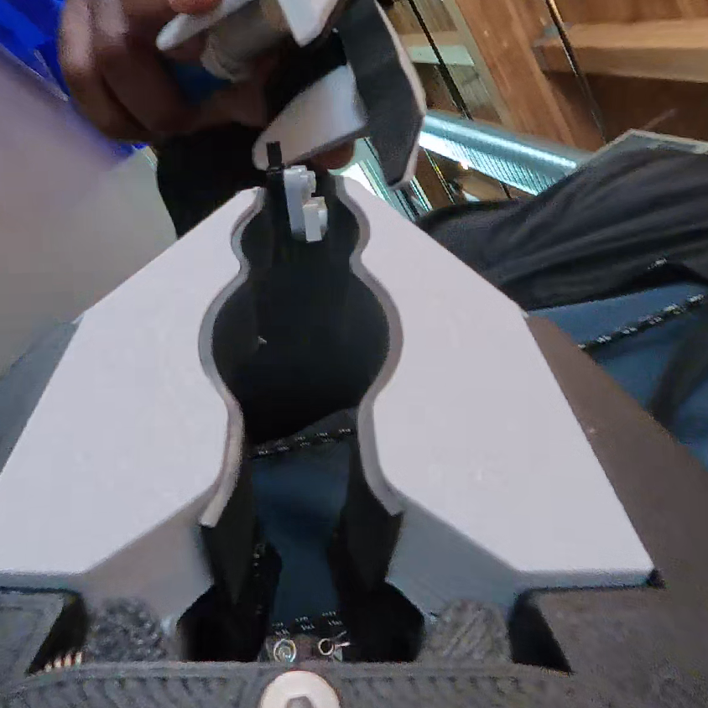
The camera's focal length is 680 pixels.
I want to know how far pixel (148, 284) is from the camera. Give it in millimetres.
From where the picture was taken, pixel (148, 284) is about 99 millimetres away.
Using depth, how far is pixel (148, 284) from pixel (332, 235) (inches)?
In the real scene, pixel (148, 284) and pixel (332, 235) are separated by 1.6 inches, point to point.
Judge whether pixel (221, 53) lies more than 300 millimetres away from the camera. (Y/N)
N
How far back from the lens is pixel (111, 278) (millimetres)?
Seen from the camera, pixel (111, 278) lies at a depth of 425 millimetres.
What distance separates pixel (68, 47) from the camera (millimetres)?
From where the picture was taken, pixel (68, 47) is about 222 millimetres away.
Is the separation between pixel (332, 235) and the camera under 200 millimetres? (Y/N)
Y
